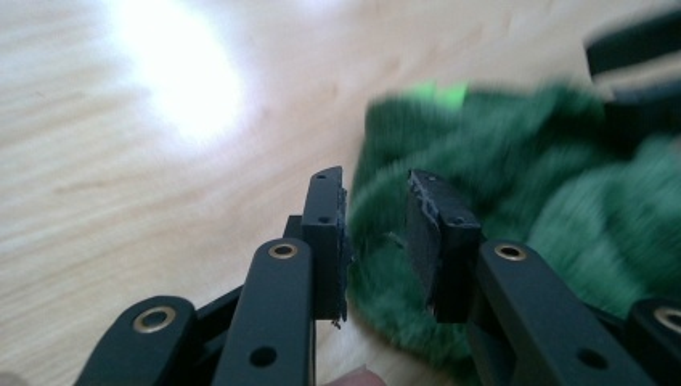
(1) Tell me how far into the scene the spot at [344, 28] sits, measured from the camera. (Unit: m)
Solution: 0.253 m
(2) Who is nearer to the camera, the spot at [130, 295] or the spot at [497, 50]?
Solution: the spot at [130, 295]
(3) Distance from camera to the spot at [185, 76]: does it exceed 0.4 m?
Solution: nope
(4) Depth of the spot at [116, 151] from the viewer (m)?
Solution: 0.159 m
